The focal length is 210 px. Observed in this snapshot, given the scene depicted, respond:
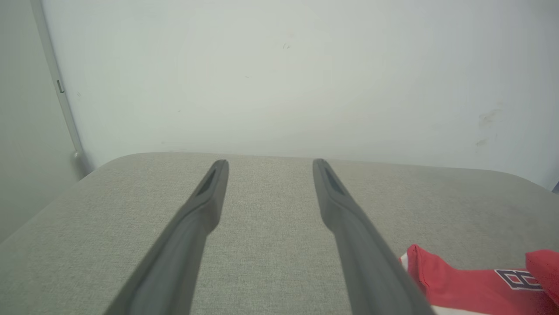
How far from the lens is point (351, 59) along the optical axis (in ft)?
2.047

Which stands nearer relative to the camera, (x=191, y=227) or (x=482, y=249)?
(x=191, y=227)

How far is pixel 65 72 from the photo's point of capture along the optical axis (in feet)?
1.986

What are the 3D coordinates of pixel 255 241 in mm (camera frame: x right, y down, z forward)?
(-30, 119, 277)

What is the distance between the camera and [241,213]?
0.321m

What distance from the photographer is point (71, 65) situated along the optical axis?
0.597 m

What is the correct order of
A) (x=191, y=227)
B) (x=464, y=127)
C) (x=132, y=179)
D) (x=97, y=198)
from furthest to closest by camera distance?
1. (x=464, y=127)
2. (x=132, y=179)
3. (x=97, y=198)
4. (x=191, y=227)

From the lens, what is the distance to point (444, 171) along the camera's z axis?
52.2 centimetres

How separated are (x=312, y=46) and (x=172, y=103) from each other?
1.492 ft

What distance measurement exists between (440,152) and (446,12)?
1.524 ft

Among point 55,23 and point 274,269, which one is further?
point 55,23

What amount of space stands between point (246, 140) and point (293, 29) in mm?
356

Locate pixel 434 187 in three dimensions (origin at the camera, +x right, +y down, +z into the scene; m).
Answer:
(0.324, 0.078, 0.437)

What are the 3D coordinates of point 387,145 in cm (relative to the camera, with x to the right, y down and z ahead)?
(38.2, -1.7, 74.9)

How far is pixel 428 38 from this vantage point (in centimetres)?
60.9

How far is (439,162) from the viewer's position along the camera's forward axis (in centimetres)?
79.8

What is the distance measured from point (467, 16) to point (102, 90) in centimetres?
110.3

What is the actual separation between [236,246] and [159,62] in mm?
580

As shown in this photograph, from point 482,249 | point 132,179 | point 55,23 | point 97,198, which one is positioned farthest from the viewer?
point 55,23

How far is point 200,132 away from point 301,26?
44.1 cm

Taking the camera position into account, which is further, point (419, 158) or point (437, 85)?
point (419, 158)

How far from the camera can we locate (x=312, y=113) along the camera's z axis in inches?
26.98

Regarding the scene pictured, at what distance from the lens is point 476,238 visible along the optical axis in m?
0.308
